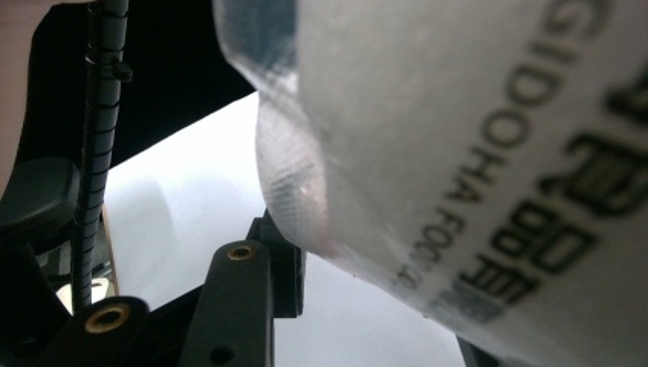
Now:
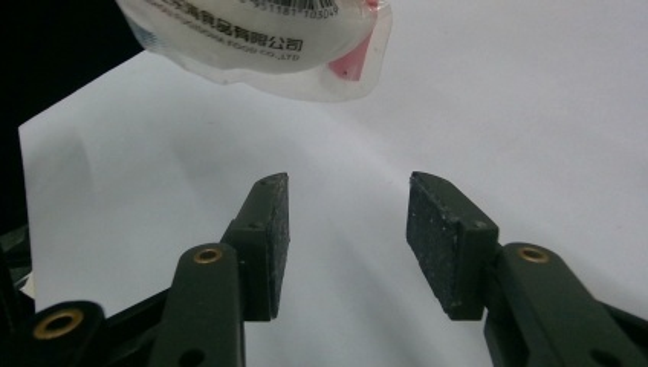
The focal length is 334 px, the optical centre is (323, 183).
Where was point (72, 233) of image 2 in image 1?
[159, 284]
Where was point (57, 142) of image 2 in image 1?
[137, 193]
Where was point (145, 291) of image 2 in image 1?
hidden
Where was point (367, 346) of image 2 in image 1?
out of view
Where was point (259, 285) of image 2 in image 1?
on the gripper
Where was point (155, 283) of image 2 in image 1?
hidden
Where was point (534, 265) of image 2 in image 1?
on the gripper
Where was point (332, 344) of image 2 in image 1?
out of view
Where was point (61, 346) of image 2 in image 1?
on the gripper
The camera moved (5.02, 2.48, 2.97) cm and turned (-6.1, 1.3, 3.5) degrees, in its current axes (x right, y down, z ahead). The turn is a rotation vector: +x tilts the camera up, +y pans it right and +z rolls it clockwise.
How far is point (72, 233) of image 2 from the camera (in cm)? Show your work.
Same point in image 1: (159, 284)
Lens distortion: small
With the camera's turn undone = (159, 284) rotated by (6.1, -1.3, -3.5) degrees = (159, 257)
Shift in x = 159 - 72 = 87 px
Pixels from centre = 159 - 323 = -164 px
Depth = (focal length * move right - pixels from centre * move ahead) / shift = (334 * 5.02 - (-164) * 2.97) / 87 = (1676.68 - (-487.08)) / 87 = 2163.76 / 87 = 24.9 cm
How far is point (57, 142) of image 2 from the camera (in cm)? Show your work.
Same point in image 1: (137, 193)
Lens distortion: small
With the camera's turn undone = (137, 193) rotated by (6.1, -1.3, -3.5) degrees = (127, 169)
Shift in x = 127 - 57 = 70 px
Pixels from centre = 127 - 323 = -196 px
Depth = (focal length * move right - pixels from centre * move ahead) / shift = (334 * 5.02 - (-196) * 2.97) / 70 = (1676.68 - (-582.12)) / 70 = 2258.8 / 70 = 32.3 cm
